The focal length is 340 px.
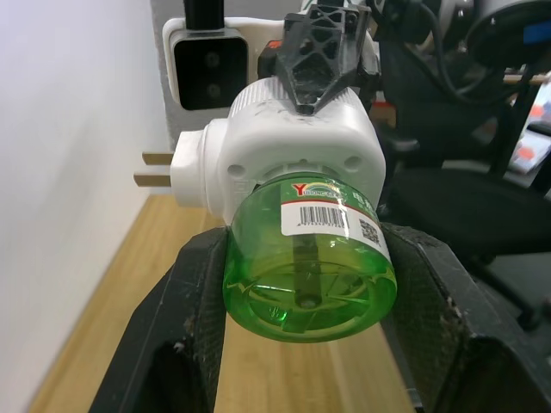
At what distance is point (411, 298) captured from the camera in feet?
0.247

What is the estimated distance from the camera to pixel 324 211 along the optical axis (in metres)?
0.079

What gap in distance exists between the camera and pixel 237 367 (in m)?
0.287

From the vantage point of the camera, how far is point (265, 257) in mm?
74

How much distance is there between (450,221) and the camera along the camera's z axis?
2.792 feet

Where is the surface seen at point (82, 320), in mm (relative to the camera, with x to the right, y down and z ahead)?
(-188, 112, 328)

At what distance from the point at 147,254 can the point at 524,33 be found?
1.414ft

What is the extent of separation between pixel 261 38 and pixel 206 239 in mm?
145

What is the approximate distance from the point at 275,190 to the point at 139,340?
46mm

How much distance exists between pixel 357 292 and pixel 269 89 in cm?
7.1

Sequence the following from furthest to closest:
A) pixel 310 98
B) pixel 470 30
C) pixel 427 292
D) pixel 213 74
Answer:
pixel 470 30 > pixel 213 74 > pixel 310 98 > pixel 427 292

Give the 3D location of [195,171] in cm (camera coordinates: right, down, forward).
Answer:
(-2.7, -1.1, 11.4)

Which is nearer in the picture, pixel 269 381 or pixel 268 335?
pixel 268 335

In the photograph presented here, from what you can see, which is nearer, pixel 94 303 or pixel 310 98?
pixel 310 98

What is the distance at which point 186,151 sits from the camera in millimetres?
117

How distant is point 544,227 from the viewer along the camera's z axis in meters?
0.843

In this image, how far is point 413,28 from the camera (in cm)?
27.6

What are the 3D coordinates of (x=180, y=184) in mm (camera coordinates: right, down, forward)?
(-32, -7, 115)

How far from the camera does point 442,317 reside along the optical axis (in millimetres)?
63

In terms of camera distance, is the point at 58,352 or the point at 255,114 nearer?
the point at 255,114

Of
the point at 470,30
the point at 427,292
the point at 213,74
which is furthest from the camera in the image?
the point at 470,30

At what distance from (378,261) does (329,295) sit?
0.047ft

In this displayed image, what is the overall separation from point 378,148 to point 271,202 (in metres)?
0.041
